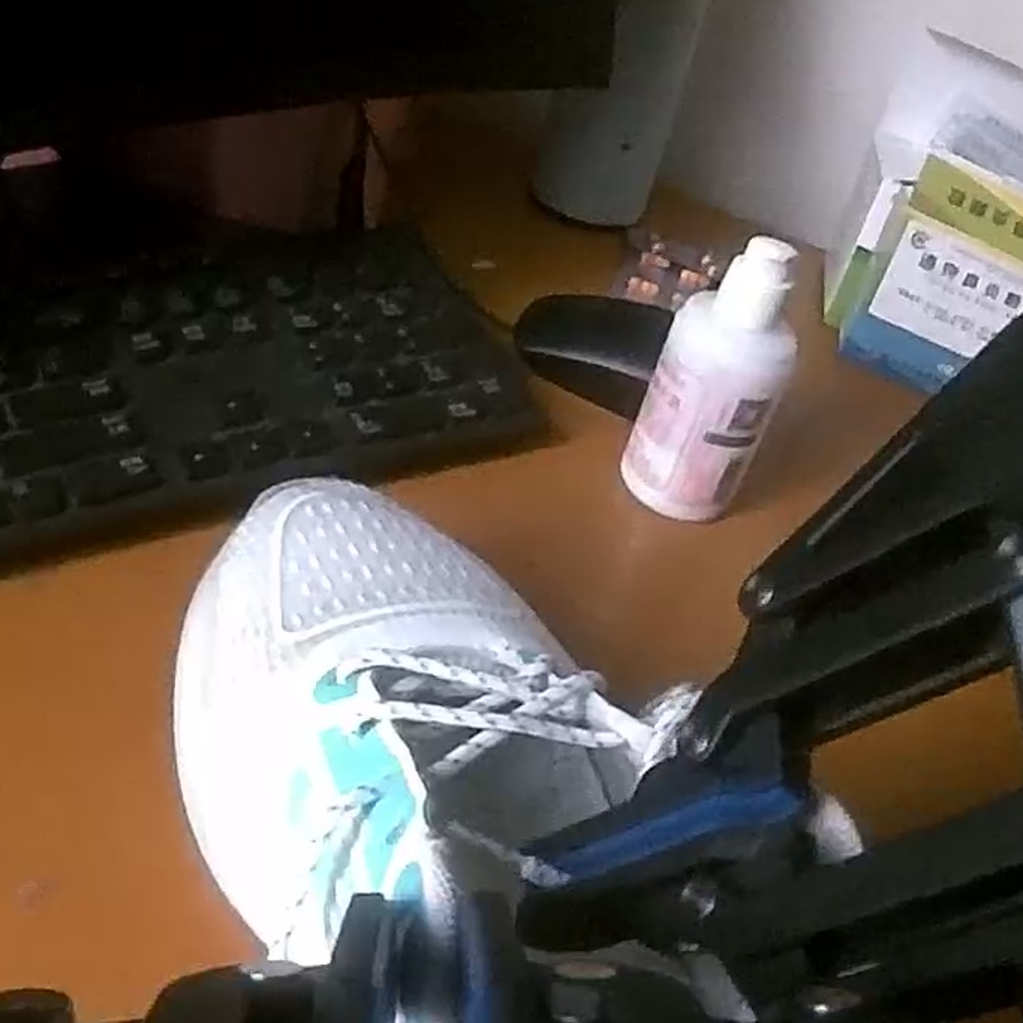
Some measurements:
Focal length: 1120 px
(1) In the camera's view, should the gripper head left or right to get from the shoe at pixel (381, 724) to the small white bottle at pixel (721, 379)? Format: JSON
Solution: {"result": "right"}
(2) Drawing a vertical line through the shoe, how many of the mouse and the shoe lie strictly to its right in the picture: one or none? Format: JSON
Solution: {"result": "one"}
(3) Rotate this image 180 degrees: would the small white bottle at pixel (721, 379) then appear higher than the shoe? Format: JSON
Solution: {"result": "no"}
